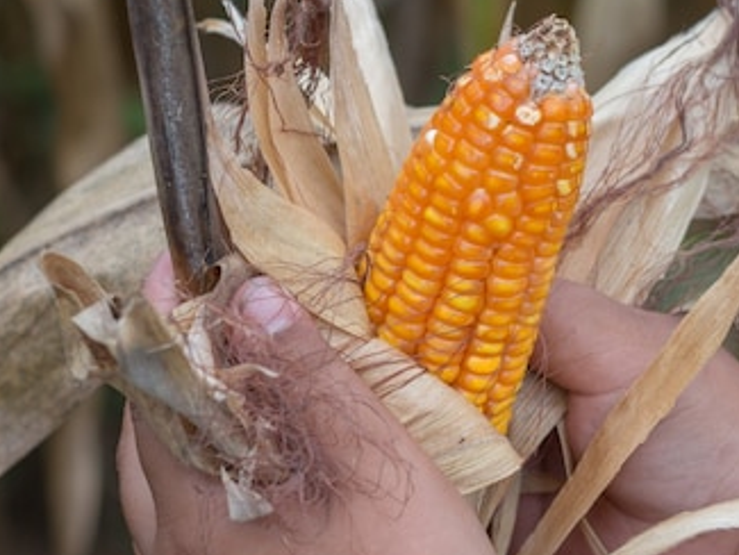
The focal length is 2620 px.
What depth would a depth sensor at the camera report for the corn cob?
approx. 61.1 cm
What's the distance from my viewpoint to the spot at pixel (x=678, y=142)?
approx. 70.8 cm
what is distance of the spot at pixel (x=437, y=235) to the camera
approx. 61.7 cm
Depth of the spot at pixel (x=583, y=246) from the viewer?
approx. 69.8 cm
